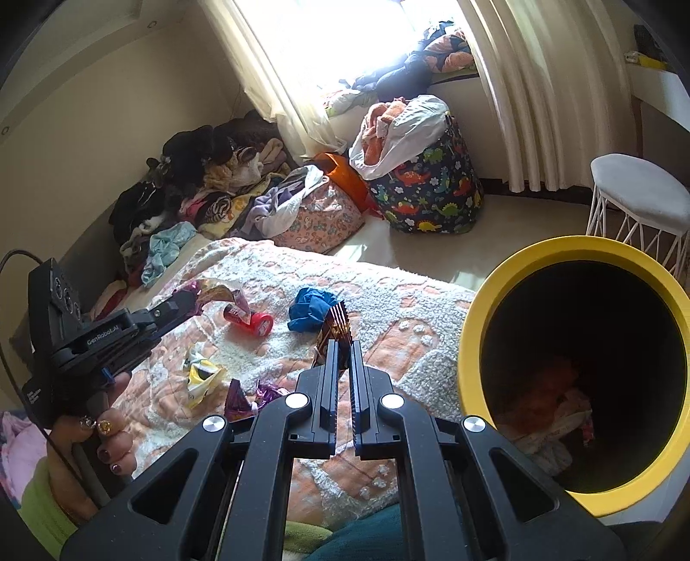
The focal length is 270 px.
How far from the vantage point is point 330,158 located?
144.7cm

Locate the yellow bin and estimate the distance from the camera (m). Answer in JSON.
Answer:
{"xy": [490, 284], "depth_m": 0.219}

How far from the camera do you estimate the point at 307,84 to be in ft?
4.12

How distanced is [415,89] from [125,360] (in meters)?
1.35

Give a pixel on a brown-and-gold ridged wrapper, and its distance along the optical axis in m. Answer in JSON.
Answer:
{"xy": [337, 328], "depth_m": 0.131}

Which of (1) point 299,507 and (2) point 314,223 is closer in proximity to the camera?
(1) point 299,507

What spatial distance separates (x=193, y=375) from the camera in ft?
0.93

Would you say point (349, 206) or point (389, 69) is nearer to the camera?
point (389, 69)

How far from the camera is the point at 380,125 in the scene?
2.929ft

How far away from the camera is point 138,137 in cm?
148.6

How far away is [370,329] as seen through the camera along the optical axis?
27.6 centimetres

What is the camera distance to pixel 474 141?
1004 millimetres

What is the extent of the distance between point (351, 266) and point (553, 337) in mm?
298

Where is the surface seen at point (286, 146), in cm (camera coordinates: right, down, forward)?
(-39.2, -93.5, 160.7)

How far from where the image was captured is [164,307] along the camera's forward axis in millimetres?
170

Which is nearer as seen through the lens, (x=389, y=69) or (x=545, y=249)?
(x=545, y=249)

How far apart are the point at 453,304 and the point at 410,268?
2.710ft

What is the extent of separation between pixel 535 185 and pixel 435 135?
19.61 inches

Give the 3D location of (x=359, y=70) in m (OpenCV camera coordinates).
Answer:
(0.109, -1.427, 1.354)
